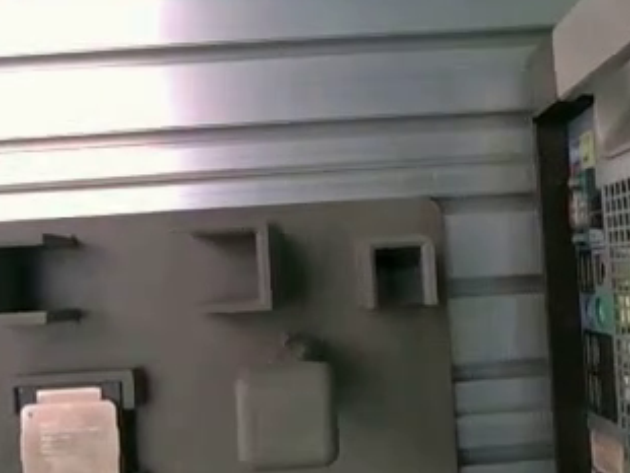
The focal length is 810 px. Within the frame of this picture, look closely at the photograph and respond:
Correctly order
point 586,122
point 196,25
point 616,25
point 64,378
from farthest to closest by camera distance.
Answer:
point 196,25, point 64,378, point 586,122, point 616,25

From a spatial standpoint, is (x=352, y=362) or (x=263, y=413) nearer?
(x=263, y=413)

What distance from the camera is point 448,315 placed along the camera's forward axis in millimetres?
378

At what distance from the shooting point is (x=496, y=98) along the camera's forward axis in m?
0.383

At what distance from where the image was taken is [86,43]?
388mm

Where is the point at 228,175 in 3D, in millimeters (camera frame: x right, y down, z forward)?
(-40, -29, 384)

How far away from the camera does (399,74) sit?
384 mm

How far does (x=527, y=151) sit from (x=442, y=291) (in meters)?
0.079

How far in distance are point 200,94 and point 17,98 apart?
0.284 feet

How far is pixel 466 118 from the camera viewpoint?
0.383 meters

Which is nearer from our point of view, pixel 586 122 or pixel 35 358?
pixel 586 122

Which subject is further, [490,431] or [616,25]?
[490,431]

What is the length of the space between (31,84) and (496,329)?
249 mm

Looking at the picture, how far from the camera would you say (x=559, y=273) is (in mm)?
361

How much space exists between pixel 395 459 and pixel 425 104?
0.168 metres

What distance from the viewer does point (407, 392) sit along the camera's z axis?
371 mm

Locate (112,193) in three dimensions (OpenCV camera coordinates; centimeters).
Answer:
(-9.5, -2.0, 38.5)

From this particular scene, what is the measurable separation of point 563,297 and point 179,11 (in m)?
0.224

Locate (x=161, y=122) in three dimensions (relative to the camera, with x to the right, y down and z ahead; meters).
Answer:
(-0.072, -0.054, 0.385)

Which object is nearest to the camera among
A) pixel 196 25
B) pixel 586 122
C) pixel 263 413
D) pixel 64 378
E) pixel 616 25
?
pixel 263 413

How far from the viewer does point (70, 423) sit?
358 millimetres

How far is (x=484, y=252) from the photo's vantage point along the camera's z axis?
380mm

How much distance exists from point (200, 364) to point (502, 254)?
0.494 ft
